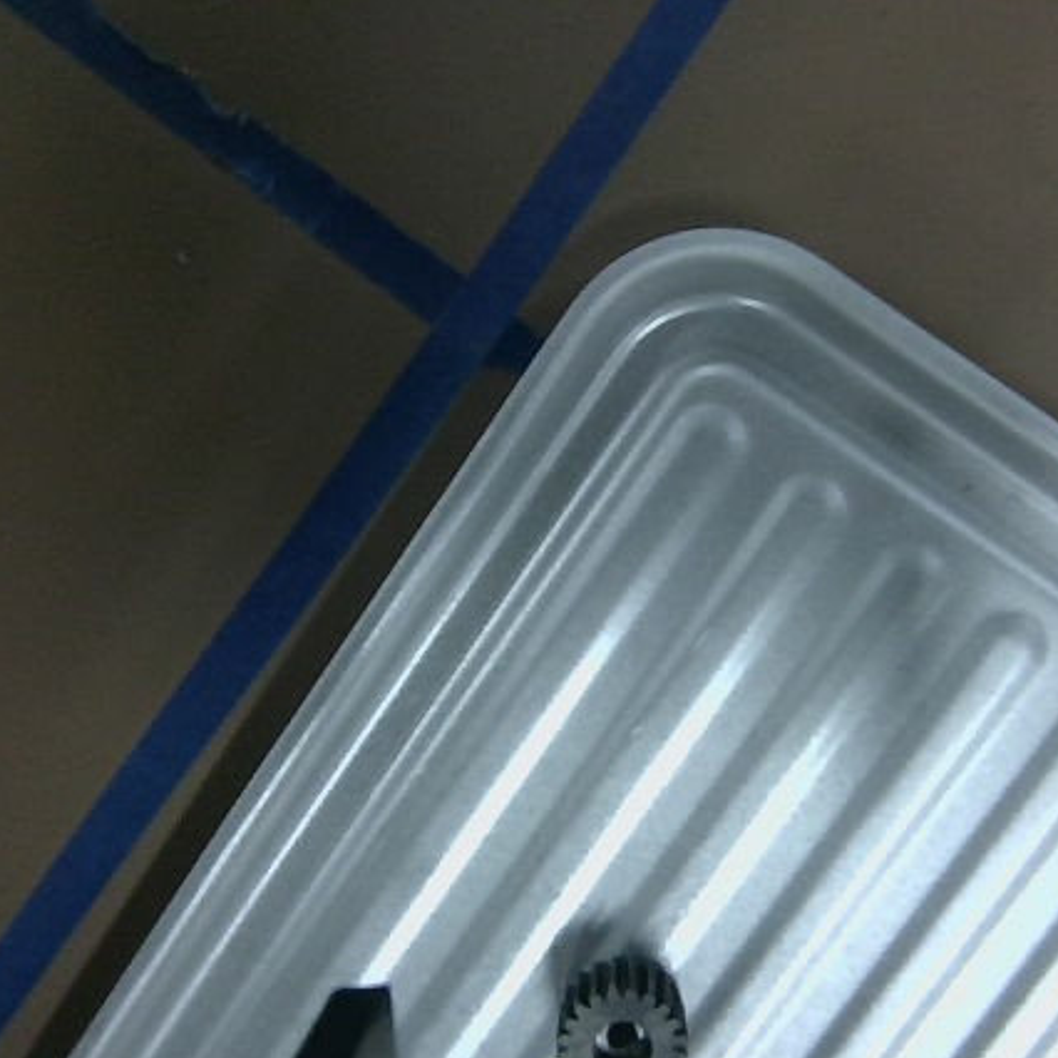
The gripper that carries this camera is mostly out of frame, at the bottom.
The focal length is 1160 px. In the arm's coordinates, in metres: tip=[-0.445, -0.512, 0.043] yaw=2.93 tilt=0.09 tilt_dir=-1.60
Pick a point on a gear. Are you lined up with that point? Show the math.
Gear: pixel (624, 1019)
Going straight down, the gripper lands at: (727, 928)
Error right in the picture ≈ -0.017 m
Error up in the picture ≈ -0.011 m
Picture right, in the arm's axes = (cos(yaw), sin(yaw)) = (cos(2.93), sin(2.93)) = (-0.978, 0.210)
Picture up, in the arm's axes = (-sin(yaw), cos(yaw)) = (-0.210, -0.978)
Move = error right · picture right + error up · picture up = -0.017 · (-0.978, 0.210) + (-0.011) · (-0.210, -0.978) = (0.019, 0.007) m
Goal = tip + move = (-0.445, -0.512) + (0.019, 0.007) = (-0.426, -0.505) m
Length of the move = √(0.019² + 0.007²) = 0.02025 m
Lined up (within 0.02 m)? 0.02025 ≥ 0.02, so no
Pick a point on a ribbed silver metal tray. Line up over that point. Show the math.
Ribbed silver metal tray: pixel (783, 666)
Going straight down, the gripper lands at: (727, 928)
Error right in the picture ≈ 0.010 m
Error up in the picture ≈ 0.044 m
Picture right, in the arm's axes = (cos(yaw), sin(yaw)) = (cos(2.93), sin(2.93)) = (-0.978, 0.210)
Picture up, in the arm's axes = (-sin(yaw), cos(yaw)) = (-0.210, -0.978)
Move = error right · picture right + error up · picture up = 0.010 · (-0.978, 0.210) + 0.044 · (-0.210, -0.978) = (-0.019, -0.041) m
Goal = tip + move = (-0.445, -0.512) + (-0.019, -0.041) = (-0.464, -0.553) m
Length of the move = √((-0.019)² + (-0.041)²) = 0.045 m
Lined up before moving (within 0.02 m)? 0.045 ≥ 0.02, so no
